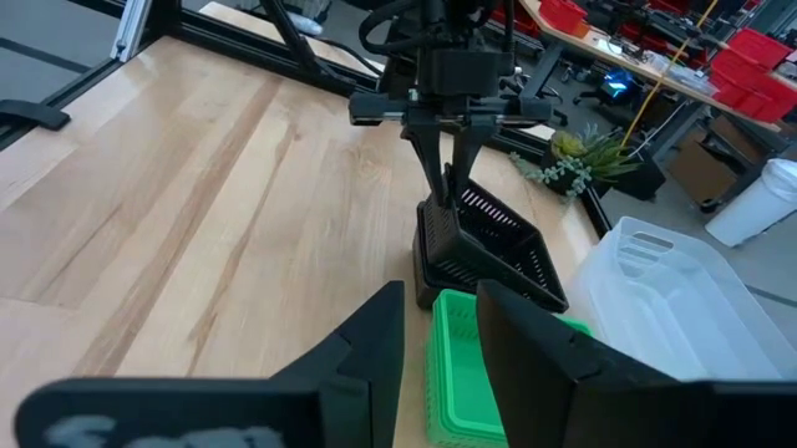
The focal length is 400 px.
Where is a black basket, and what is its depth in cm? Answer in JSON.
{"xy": [499, 234], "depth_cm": 46.8}
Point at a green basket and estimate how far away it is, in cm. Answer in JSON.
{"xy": [463, 385], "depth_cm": 35.8}
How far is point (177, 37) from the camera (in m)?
0.606
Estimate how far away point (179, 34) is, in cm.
60.3
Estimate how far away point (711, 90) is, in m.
2.358
